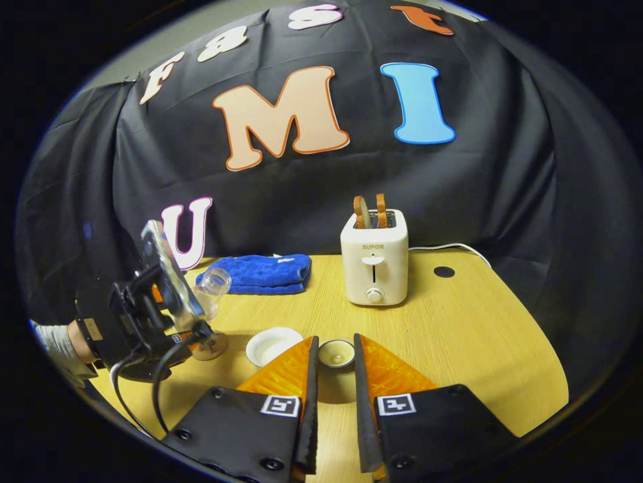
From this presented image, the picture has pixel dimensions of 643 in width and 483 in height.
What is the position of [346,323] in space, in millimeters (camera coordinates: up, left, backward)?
(-172, -45, -367)

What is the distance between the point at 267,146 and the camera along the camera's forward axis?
0.563 meters

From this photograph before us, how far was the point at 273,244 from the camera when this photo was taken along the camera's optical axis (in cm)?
72.1

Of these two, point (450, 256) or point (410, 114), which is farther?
point (450, 256)

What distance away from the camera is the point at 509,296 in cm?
31.2

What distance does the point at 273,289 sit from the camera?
1.638 ft

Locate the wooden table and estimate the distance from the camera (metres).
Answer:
(475, 335), 0.256 metres

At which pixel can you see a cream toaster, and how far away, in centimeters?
(374, 266), 36.2 centimeters

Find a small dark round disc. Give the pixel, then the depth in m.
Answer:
(443, 272), 0.466 m

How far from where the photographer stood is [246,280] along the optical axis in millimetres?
518

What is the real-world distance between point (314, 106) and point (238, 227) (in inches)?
20.01

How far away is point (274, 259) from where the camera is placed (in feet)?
2.156

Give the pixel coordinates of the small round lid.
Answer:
(336, 353)

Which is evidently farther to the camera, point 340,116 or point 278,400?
point 340,116

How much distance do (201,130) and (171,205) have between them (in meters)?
0.357

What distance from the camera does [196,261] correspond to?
690 millimetres

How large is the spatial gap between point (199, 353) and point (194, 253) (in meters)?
0.508

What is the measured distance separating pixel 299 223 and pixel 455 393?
25.07 inches

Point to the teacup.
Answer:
(273, 345)

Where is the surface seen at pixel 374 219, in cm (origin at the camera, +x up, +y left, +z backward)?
(5.7, -12.0, -47.1)

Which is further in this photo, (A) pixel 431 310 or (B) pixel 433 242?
(B) pixel 433 242

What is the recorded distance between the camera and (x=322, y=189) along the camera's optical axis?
0.597 meters

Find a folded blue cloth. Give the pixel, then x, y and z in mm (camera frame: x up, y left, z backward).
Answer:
(258,274), at (-101, 176, -568)
